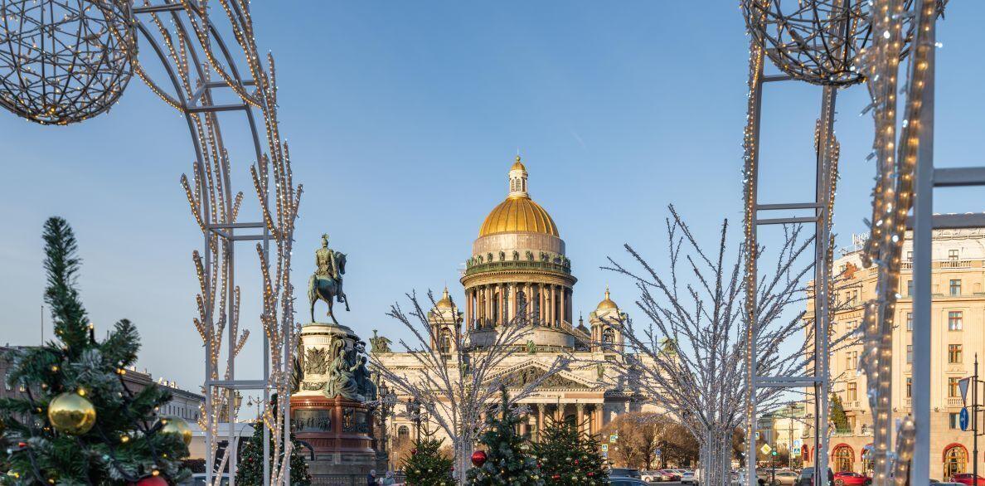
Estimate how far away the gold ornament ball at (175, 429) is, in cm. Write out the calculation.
Edge pixels: (162, 420), (192, 435)
True size ~ 21.0 cm
Size in the image = sqrt((192 - 162)**2 + (435 - 420)**2) = 34 px
Focal length ~ 970 px
Distance = focal length * true size / size in the image = 970 * 21.0 / 34 = 599.1 cm
